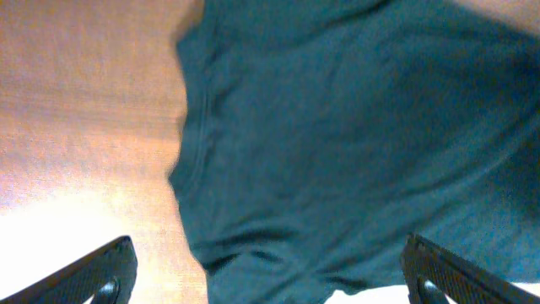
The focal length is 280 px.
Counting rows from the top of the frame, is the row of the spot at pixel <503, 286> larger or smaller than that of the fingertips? larger
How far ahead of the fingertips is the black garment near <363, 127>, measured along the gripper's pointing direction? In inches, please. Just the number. 9.3
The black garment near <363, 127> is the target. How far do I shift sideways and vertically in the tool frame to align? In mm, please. right: 110; down: 44
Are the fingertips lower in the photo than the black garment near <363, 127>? yes
